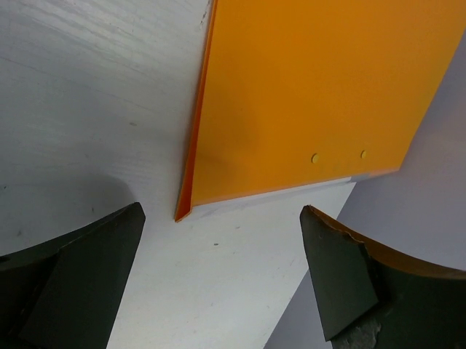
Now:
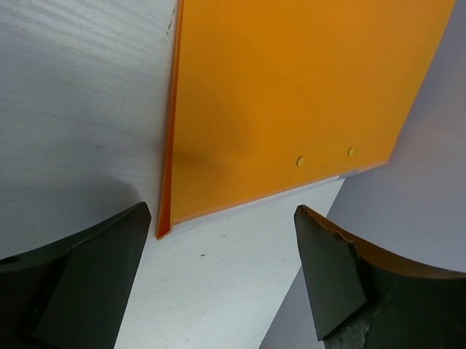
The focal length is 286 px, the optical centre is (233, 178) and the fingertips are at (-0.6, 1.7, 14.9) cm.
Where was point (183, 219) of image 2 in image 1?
[202, 202]
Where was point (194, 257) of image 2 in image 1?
[208, 245]
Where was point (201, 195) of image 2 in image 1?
[220, 181]
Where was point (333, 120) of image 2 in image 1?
[348, 120]
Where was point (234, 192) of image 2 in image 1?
[250, 182]
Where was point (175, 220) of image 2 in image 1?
[195, 202]
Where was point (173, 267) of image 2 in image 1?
[187, 252]
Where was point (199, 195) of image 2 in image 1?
[218, 181]
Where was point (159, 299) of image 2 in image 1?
[171, 285]
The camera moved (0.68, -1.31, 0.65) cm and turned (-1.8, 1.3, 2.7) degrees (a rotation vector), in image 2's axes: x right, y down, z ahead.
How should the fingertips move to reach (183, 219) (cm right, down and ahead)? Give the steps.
Same point in image 1: (202, 202)
Lens distortion: small
Corrected for the turn = (202, 202) rotated by (1.8, -1.3, -2.7) degrees = (196, 195)
Shift in y = 195 - 219 = -24 px
Pixels from centre = 195 - 178 = 17 px
Depth = (focal length × move down - pixels from centre × move ahead) / shift = (286 × (-1.31) - 17 × 0.65) / (-24) = (-374.66 - 11.05) / (-24) = -385.71 / (-24) = 16.1 cm
Right of the camera = (x - centre x) × depth / focal length = (183 - 233) × 16.1 / 286 = -2.8 cm
Down from the camera = (y - centre y) × depth / focal length = (219 - 178) × 16.1 / 286 = 2.3 cm
From the fingertips = (right, down, depth) - fingertips = (-2.8, 2.3, 16.1) - (-0.6, 1.7, 14.9) = (-2.2, 0.6, 1.2) cm
Would the fingertips close on that exact spot? maybe
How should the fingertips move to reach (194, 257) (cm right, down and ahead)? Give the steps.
Same point in image 1: (208, 245)
Lens distortion: small
Corrected for the turn = (208, 245) rotated by (1.8, -1.3, -2.7) degrees = (205, 237)
Shift in y = 237 - 257 = -20 px
Pixels from centre = 237 - 178 = 59 px
Depth = (focal length × move down - pixels from centre × move ahead) / shift = (286 × (-1.31) - 59 × 0.65) / (-20) = (-374.66 - 38.35) / (-20) = -413.01 / (-20) = 20.7 cm
Right of the camera = (x - centre x) × depth / focal length = (194 - 233) × 20.7 / 286 = -2.8 cm
Down from the camera = (y - centre y) × depth / focal length = (257 - 178) × 20.7 / 286 = 5.7 cm
From the fingertips = (right, down, depth) - fingertips = (-2.8, 5.7, 20.7) - (-0.6, 1.7, 14.9) = (-2.2, 4.0, 5.8) cm
Would the fingertips close on that exact spot? no
